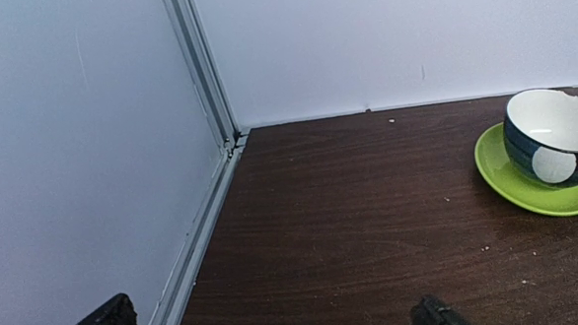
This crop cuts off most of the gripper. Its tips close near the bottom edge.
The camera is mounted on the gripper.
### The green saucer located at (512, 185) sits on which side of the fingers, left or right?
right

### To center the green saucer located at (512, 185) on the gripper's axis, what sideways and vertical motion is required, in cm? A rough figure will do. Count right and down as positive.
22, 5

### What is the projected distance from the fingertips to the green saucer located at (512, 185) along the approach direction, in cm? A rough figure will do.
15

